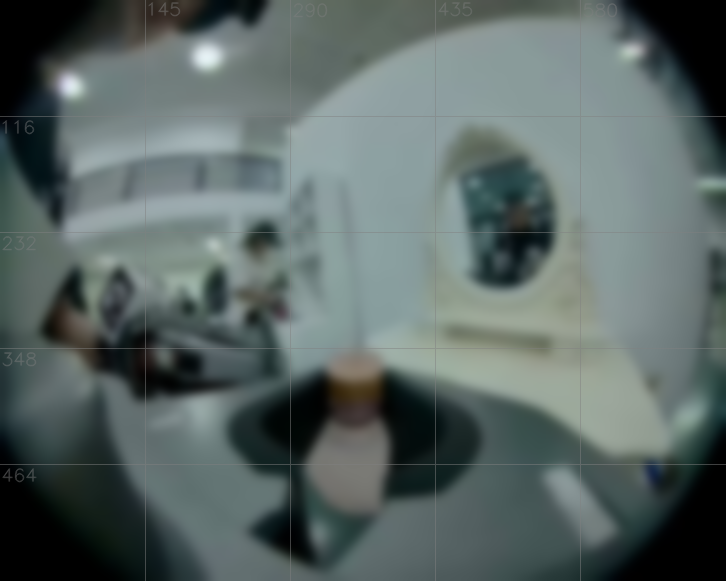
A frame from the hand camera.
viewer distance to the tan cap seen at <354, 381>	8.3 centimetres.
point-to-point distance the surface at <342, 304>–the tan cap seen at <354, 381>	121.6 centimetres.
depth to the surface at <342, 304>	128.7 centimetres.
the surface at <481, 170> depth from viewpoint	51.4 centimetres.
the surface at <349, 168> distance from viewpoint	117.8 centimetres.
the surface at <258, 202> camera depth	275.4 centimetres.
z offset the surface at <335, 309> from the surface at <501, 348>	78.5 centimetres.
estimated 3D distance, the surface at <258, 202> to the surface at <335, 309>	291.2 centimetres.
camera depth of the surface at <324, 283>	121.0 centimetres.
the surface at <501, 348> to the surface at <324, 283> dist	107.5 centimetres.
